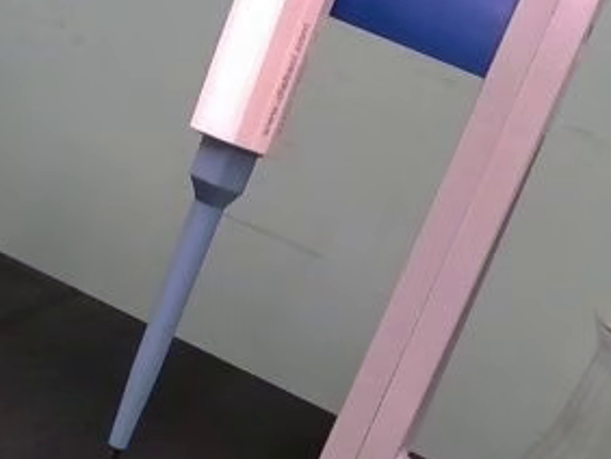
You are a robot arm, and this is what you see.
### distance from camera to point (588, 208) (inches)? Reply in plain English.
Point (588, 208) appears at a camera distance of 24.6 in.

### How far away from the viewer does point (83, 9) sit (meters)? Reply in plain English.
Point (83, 9) has a depth from the camera of 0.753 m.

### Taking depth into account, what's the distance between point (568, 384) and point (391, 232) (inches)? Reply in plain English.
The estimated distance from point (391, 232) to point (568, 384) is 7.3 in.

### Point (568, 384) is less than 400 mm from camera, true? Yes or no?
no

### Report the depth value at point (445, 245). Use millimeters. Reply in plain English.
From the lens, point (445, 245) is about 246 mm away.

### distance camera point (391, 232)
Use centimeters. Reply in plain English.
Relative to the camera, point (391, 232) sits at a depth of 69.2 cm.

